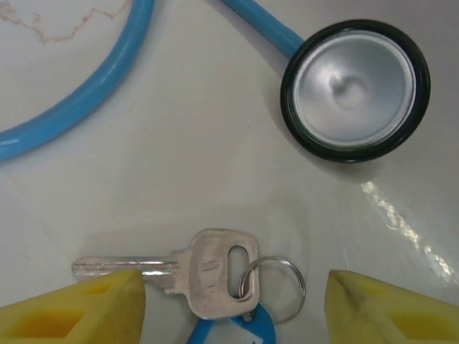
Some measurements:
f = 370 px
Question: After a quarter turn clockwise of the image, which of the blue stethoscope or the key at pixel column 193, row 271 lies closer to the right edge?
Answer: the blue stethoscope

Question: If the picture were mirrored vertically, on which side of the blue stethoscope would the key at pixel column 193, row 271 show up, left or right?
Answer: left

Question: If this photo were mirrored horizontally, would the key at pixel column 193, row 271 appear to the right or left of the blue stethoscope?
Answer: right

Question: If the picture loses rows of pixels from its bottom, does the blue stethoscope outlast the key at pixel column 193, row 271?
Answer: yes

